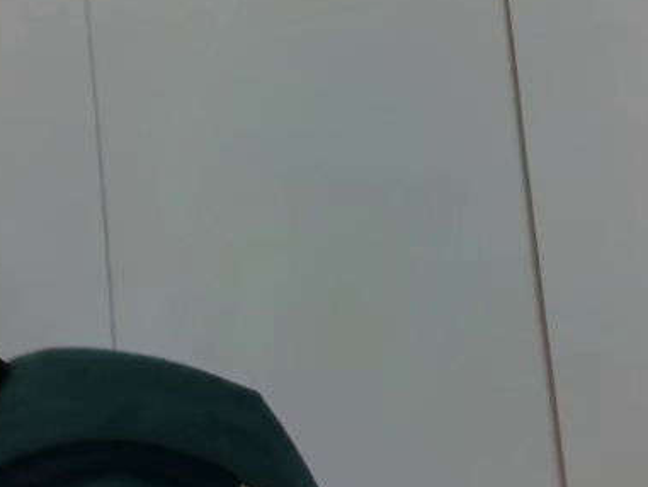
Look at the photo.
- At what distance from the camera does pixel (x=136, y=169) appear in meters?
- ~0.810 metres
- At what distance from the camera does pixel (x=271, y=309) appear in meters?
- ~0.712 metres
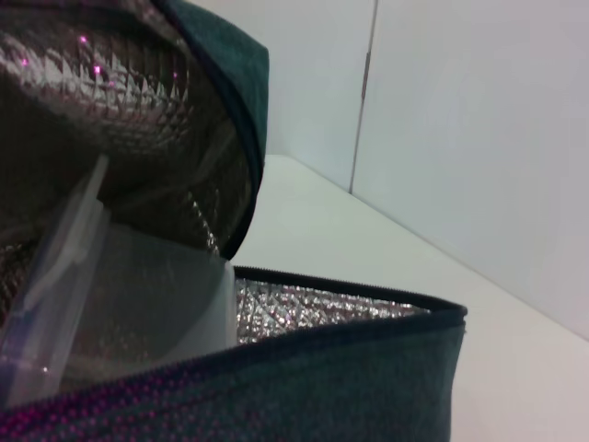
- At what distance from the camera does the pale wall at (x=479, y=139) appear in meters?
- ~0.458 metres
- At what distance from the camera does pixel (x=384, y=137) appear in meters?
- ~0.556 metres
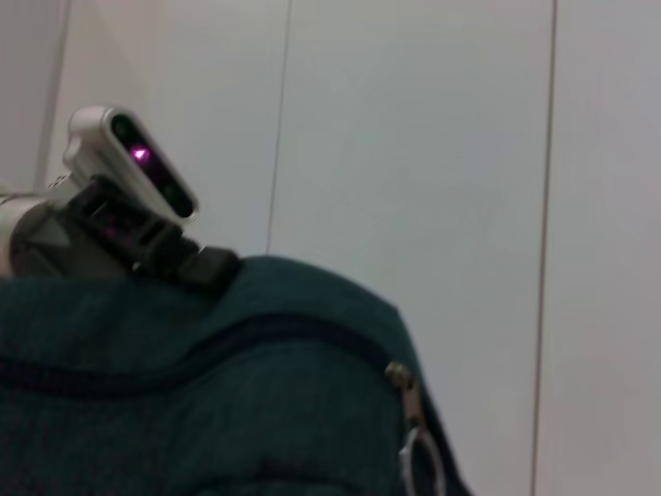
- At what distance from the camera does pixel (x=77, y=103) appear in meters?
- ~1.324 metres
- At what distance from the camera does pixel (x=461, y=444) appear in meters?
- ~0.592 metres
